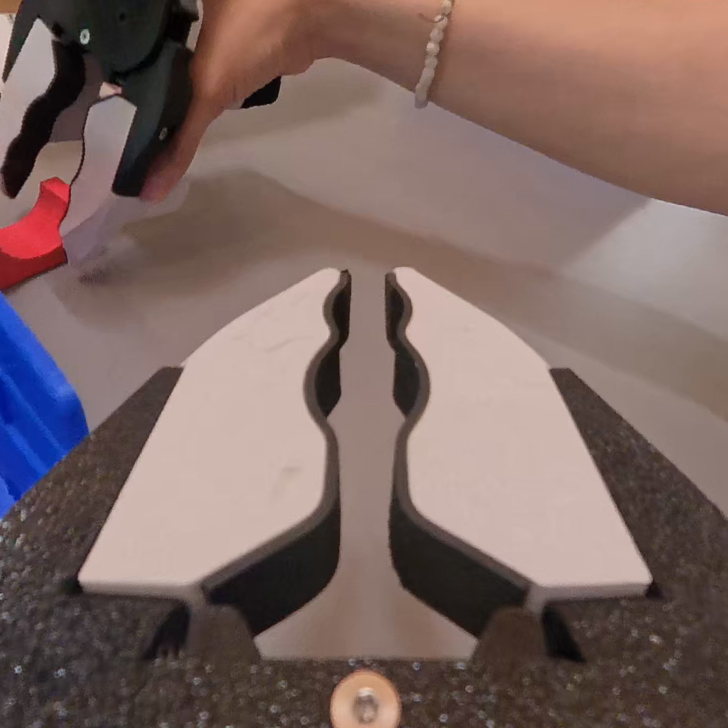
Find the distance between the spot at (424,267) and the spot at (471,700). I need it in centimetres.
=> Approximately 33.4 centimetres.
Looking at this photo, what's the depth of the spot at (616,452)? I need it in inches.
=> Approximately 3.1 inches.
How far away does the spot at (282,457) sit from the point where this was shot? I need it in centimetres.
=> Approximately 7.9 centimetres.
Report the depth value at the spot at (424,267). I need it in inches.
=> Approximately 14.6 inches.
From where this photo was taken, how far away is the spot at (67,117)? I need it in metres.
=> Approximately 0.289 metres.
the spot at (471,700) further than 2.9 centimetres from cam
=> Yep.
